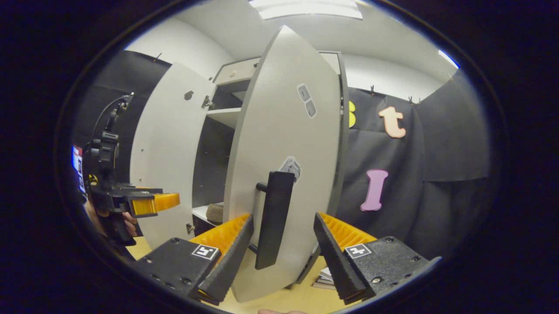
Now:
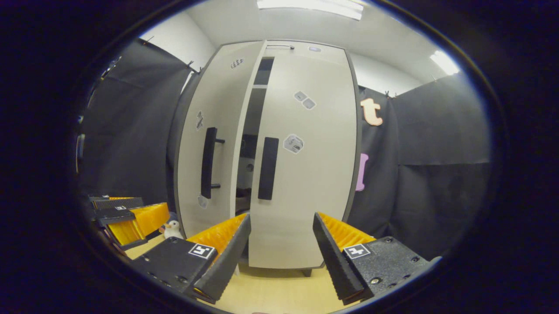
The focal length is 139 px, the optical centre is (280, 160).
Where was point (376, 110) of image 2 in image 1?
[398, 119]
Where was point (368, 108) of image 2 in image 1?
[389, 118]
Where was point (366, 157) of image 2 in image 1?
[385, 174]
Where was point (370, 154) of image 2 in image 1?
[390, 170]
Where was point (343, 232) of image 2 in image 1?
on the gripper
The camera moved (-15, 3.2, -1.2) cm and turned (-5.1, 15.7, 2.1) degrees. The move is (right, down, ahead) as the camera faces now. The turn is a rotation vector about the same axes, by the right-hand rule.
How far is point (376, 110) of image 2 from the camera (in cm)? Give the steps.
Same point in image 1: (398, 119)
Lens distortion: too large to triangulate
Depth ≈ 80.9 cm
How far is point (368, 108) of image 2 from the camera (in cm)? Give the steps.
Same point in image 1: (389, 118)
Lens distortion: too large to triangulate
Depth ≈ 81.6 cm
